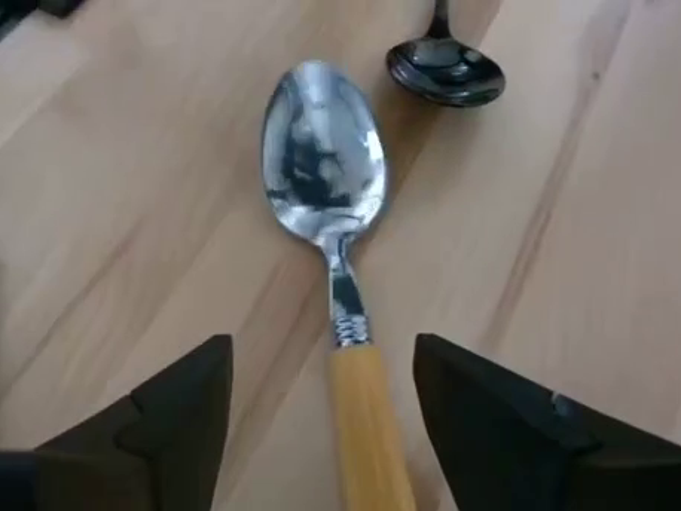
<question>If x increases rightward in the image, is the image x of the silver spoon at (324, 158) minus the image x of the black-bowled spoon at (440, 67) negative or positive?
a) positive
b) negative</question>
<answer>b) negative</answer>
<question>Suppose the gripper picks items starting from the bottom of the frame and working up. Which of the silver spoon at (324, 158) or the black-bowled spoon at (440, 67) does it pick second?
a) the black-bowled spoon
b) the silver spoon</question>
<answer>a) the black-bowled spoon</answer>
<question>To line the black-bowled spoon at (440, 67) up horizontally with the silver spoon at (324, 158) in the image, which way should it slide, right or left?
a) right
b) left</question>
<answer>b) left</answer>
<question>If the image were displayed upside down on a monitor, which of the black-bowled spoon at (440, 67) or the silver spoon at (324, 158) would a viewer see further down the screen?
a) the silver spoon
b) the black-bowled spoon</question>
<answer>b) the black-bowled spoon</answer>
